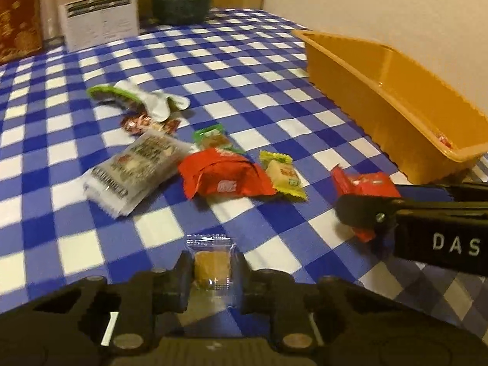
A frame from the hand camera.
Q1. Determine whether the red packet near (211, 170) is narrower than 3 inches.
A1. yes

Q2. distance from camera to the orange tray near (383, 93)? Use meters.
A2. 0.220

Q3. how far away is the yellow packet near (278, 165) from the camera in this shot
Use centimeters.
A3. 21.3

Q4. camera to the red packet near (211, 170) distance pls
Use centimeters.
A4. 19.1

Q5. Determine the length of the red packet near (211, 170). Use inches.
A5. 2.4

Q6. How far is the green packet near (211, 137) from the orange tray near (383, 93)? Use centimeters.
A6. 16.4

